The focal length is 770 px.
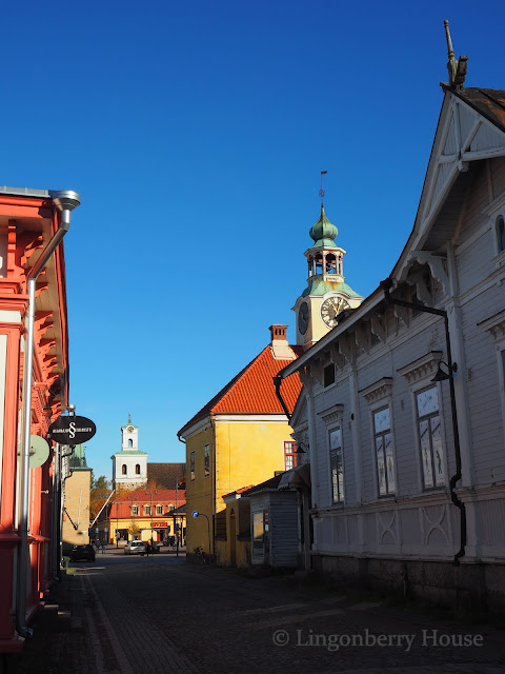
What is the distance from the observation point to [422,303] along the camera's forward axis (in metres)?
15.2

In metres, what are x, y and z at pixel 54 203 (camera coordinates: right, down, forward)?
(-2.53, -1.70, 9.89)

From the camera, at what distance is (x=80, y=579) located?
3150 cm

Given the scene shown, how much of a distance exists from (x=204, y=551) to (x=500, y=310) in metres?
30.8

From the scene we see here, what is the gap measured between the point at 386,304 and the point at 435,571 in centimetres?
560

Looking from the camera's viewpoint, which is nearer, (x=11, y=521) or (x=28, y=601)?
(x=11, y=521)

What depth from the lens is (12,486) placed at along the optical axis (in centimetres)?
943

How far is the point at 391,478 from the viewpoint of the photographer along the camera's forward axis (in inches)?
659

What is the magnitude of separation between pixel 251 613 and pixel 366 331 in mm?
6951

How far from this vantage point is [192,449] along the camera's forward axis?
43.5 metres

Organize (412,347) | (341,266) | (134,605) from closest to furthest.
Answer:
(412,347) → (134,605) → (341,266)

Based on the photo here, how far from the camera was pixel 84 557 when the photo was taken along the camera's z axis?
171ft

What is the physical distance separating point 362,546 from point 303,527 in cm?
770

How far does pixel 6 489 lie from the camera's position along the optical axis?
30.8 feet

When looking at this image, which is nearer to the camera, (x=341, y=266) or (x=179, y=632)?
(x=179, y=632)

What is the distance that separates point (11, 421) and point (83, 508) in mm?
66528

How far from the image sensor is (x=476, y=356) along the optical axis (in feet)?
43.1

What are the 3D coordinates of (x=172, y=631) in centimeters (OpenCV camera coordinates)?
(-137, 500, 1318)

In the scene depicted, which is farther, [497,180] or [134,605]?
[134,605]

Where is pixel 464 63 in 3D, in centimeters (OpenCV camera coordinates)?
(342, -441, 1252)

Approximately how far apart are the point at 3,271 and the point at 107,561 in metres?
47.4

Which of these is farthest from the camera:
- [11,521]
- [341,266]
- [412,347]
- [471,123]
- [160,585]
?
[341,266]

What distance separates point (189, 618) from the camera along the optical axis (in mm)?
14930
